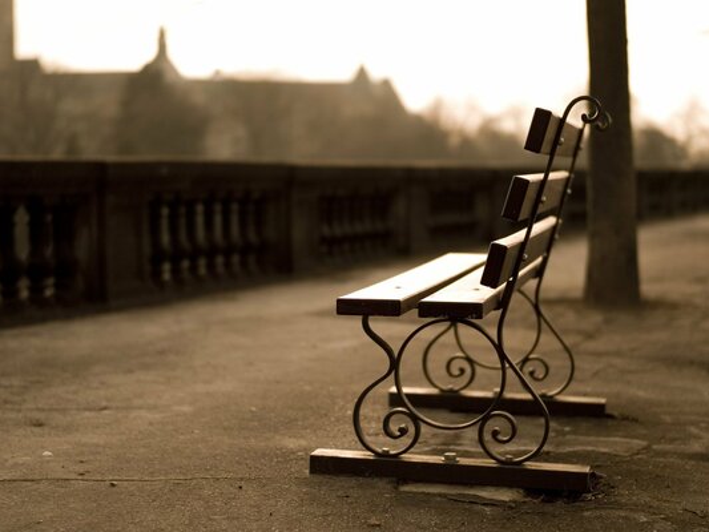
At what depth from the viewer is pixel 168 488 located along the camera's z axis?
13.5ft

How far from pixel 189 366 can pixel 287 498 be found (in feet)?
9.42

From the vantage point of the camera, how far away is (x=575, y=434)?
16.6ft

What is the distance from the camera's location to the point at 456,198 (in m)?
16.9

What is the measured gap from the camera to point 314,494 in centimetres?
405

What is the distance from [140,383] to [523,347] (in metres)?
2.55

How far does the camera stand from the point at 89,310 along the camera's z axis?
9076mm

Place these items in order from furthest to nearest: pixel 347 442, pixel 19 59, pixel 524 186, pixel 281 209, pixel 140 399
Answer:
1. pixel 19 59
2. pixel 281 209
3. pixel 140 399
4. pixel 347 442
5. pixel 524 186

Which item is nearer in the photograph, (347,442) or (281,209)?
(347,442)

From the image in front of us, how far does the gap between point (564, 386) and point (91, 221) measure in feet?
15.9

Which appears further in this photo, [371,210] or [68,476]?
[371,210]

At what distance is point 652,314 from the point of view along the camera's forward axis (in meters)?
9.04

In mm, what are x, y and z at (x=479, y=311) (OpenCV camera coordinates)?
(423, 155, 4050)

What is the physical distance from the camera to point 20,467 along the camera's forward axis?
14.4 ft

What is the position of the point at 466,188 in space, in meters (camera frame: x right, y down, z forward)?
(1.60, -1.11, 17.12)

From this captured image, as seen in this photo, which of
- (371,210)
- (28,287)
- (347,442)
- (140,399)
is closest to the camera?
(347,442)

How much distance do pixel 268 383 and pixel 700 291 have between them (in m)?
5.66

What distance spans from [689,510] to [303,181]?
8.66 metres

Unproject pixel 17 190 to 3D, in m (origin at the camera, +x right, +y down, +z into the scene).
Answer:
(-2.39, -0.53, 8.53)

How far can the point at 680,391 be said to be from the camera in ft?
20.0

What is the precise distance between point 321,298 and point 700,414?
5.14m

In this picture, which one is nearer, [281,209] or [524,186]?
[524,186]

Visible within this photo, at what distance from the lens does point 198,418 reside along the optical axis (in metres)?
5.35
